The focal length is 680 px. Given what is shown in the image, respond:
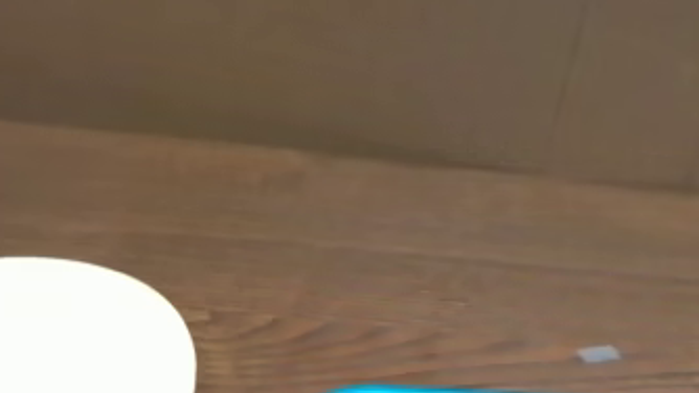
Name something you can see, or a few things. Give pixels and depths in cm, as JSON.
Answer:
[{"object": "cardboard wall", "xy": [407, 15], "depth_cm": 56.1}]

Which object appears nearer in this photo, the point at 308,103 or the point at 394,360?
the point at 394,360

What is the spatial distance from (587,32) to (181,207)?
0.352 metres

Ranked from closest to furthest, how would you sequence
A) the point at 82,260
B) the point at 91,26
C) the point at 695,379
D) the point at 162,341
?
the point at 162,341 → the point at 695,379 → the point at 82,260 → the point at 91,26

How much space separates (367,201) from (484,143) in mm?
136

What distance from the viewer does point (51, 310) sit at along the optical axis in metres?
0.360

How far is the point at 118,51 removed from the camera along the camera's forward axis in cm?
59.7

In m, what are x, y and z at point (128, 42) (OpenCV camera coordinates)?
(-0.181, -0.126, 0.592)

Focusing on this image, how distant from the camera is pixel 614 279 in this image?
468mm

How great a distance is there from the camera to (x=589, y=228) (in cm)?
53.5

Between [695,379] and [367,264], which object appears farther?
[367,264]

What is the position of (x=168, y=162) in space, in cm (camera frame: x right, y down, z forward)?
(-14.7, -2.7, 57.7)

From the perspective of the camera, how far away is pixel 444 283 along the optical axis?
446 millimetres

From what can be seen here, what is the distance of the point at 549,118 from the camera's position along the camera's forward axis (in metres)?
0.594

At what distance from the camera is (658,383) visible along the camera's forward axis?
37.0cm

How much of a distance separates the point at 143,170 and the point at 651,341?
40.1 cm

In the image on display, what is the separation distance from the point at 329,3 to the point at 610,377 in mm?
360

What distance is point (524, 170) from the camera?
2.030ft
